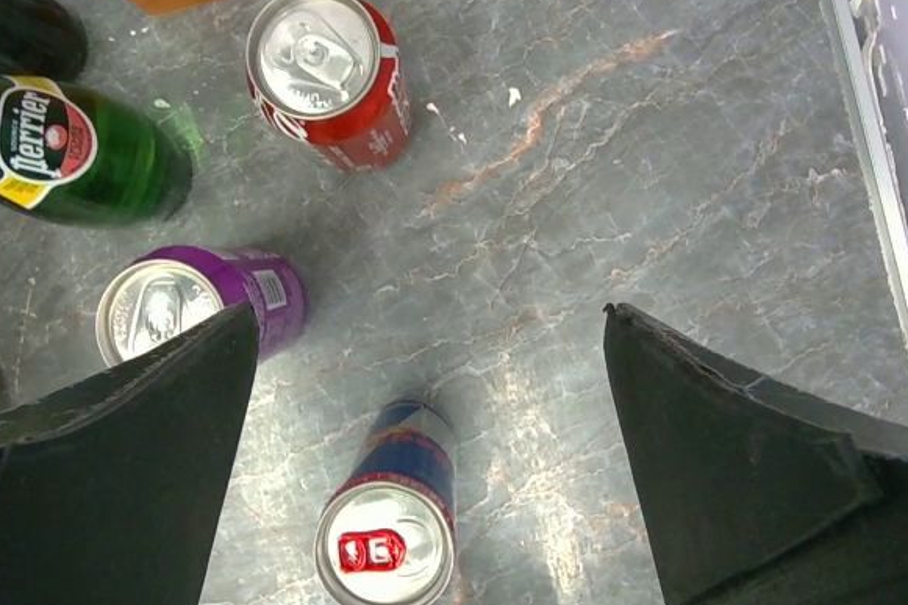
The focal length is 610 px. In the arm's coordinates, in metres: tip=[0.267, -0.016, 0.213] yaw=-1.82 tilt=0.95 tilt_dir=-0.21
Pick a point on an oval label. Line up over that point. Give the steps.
Oval label: pixel (42, 136)
Where the gripper would land: (448, 303)
Gap right in the picture ~ -0.156 m
Gap up in the picture ~ 0.067 m
Picture right, in the arm's axes = (cos(yaw), sin(yaw)) = (cos(-1.82), sin(-1.82)) = (-0.247, -0.969)
Picture up, in the arm's axes = (-sin(yaw), cos(yaw)) = (0.969, -0.247)
Move = gap right * picture right + gap up * picture up = -0.156 * (-0.247, -0.969) + 0.067 * (0.969, -0.247) = (0.103, 0.135) m
Goal = tip + move = (0.267, -0.016) + (0.103, 0.135) = (0.370, 0.119) m
Distance to move = sqrt(0.103**2 + 0.135**2) = 0.170 m
Lined up before the move (within 0.02 m)? 0.170 >= 0.02, so no
